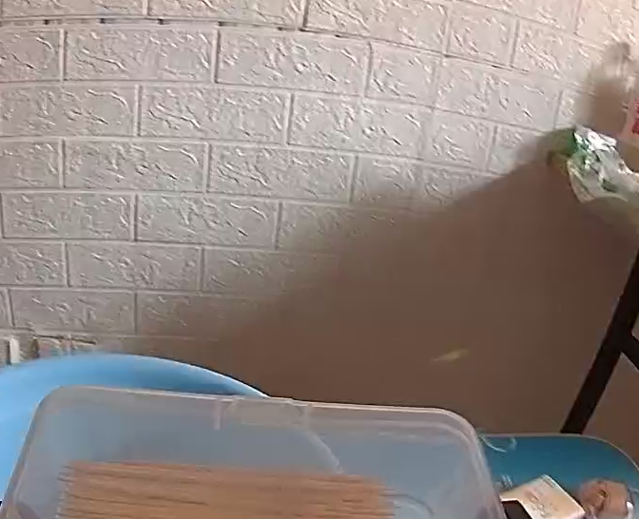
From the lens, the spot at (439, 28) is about 742 millimeters away.
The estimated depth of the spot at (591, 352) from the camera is 1009 millimeters.
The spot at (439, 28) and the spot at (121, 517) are 769 millimeters apart.
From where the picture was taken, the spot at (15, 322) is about 811 millimeters away.
